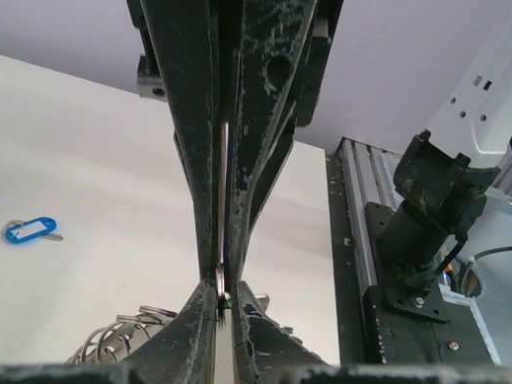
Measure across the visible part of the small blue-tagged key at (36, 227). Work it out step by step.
Real size ≈ 4.8 cm
Endpoints: (5, 238), (55, 221)
Size in pixels = √((55 - 5)² + (238 - 221)²) = 53 px
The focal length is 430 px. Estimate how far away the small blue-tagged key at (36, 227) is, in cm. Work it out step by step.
Distance from the camera = focal length × real size / size in pixels = 430 × 4.8 / 53 = 38.9 cm
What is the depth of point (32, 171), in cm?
47.3
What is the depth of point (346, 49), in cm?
67.0
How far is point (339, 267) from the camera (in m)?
0.49
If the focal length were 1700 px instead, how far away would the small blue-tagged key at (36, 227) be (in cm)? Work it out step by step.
Distance from the camera = focal length × real size / size in pixels = 1700 × 4.8 / 53 = 154.0 cm
